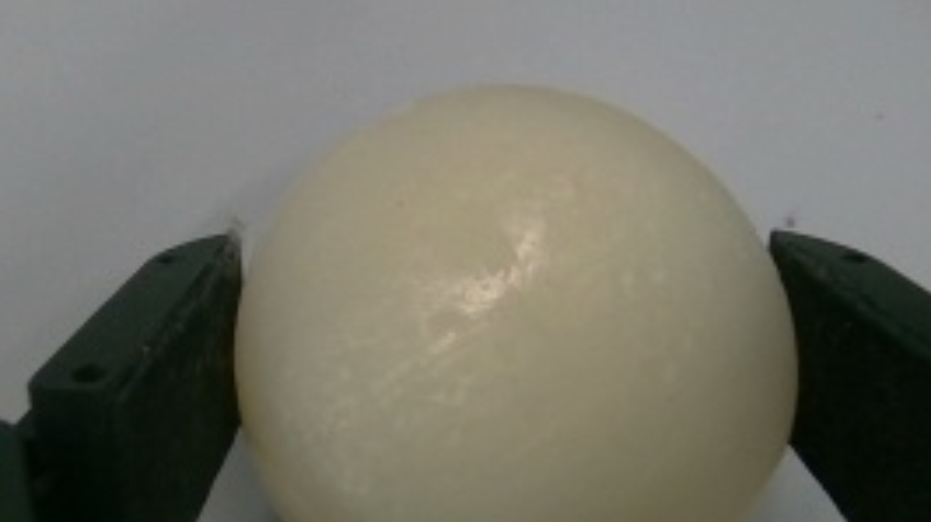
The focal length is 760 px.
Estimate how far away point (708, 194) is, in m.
0.084
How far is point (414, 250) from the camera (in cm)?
7.7
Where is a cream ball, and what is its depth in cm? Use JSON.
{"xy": [519, 334], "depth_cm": 7.3}
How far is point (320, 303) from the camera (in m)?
0.078
